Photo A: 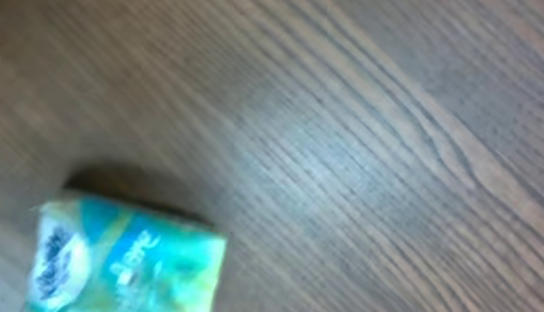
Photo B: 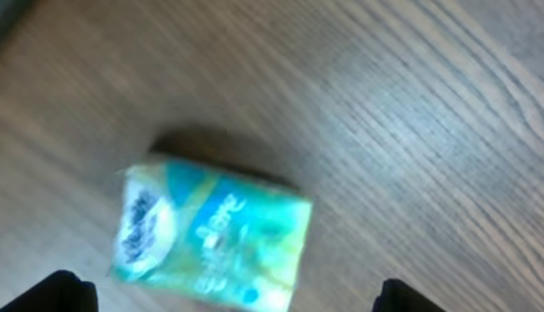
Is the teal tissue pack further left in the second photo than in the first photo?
No.

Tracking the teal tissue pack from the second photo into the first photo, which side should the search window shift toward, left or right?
Left.

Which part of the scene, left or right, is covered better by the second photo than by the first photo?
Left.

